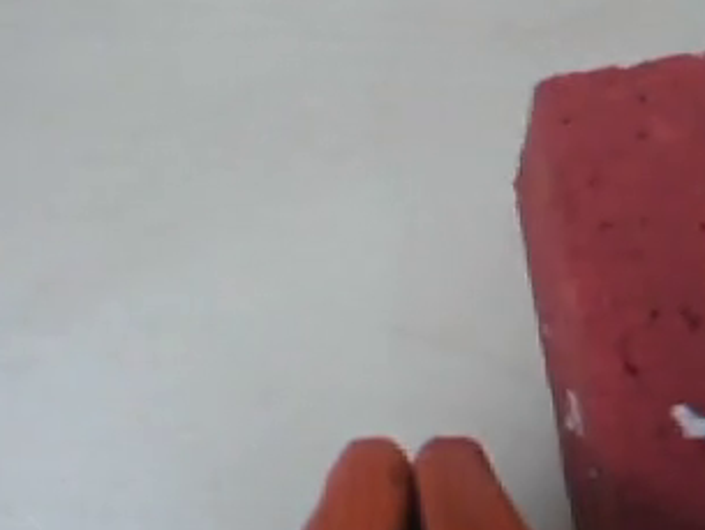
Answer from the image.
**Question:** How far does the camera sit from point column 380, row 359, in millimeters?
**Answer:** 168 mm

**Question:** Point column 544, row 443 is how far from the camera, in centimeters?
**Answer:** 16.5 cm

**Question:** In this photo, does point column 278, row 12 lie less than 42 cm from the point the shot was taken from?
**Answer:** yes

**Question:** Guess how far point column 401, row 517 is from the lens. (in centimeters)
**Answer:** 9.8 cm

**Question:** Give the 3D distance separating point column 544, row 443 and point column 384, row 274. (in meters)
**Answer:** 0.034 m

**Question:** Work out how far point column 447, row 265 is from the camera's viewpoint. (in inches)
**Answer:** 6.7 in

